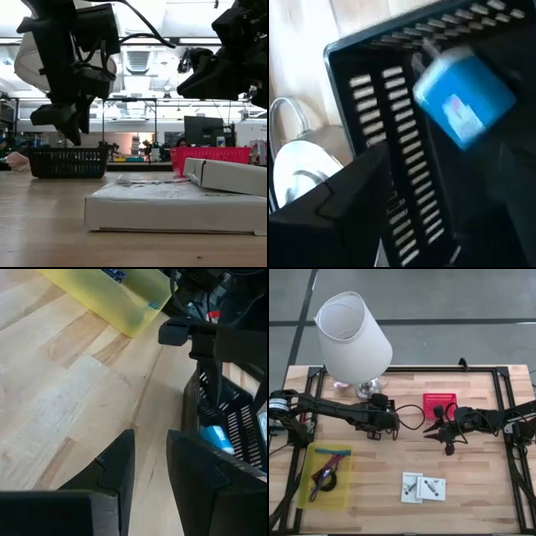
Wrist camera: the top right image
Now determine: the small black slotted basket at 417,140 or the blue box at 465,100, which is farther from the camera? small black slotted basket
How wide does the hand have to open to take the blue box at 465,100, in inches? 1.6
